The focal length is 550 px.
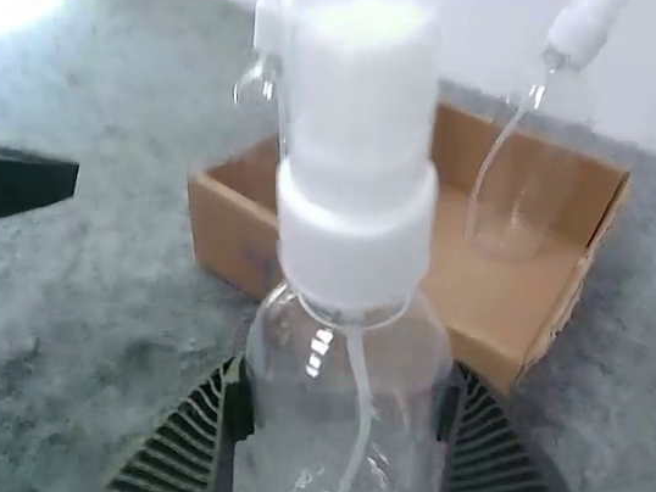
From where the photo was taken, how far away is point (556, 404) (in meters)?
0.235

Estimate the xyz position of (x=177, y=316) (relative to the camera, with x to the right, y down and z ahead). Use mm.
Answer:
(-69, 32, 255)

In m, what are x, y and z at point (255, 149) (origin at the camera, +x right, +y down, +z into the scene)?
(-0.036, -0.048, 0.277)

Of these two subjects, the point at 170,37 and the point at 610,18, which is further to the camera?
the point at 170,37

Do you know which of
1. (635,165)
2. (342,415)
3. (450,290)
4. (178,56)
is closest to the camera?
(342,415)

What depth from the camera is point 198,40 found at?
512 mm

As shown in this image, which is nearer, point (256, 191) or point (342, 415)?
point (342, 415)

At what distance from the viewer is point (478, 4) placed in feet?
1.467

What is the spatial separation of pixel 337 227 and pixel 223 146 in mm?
307

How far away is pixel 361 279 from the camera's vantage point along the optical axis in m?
0.087

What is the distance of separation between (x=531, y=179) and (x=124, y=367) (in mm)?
231

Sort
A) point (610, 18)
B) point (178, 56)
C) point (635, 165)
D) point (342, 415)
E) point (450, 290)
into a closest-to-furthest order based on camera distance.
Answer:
point (342, 415) → point (610, 18) → point (450, 290) → point (635, 165) → point (178, 56)

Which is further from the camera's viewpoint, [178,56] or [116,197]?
[178,56]

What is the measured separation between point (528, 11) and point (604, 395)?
0.311 m

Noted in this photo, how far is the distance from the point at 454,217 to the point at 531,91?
0.302ft

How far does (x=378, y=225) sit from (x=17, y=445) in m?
0.189

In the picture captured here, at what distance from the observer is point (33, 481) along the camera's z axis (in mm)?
194

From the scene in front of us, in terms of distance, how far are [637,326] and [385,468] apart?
213mm

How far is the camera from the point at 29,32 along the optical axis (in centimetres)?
49.7

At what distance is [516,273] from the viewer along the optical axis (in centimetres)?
29.9

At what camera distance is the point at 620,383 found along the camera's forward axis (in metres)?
0.247

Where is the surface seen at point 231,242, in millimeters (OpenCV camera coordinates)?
(-43, -1, 247)

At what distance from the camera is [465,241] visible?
1.038 ft
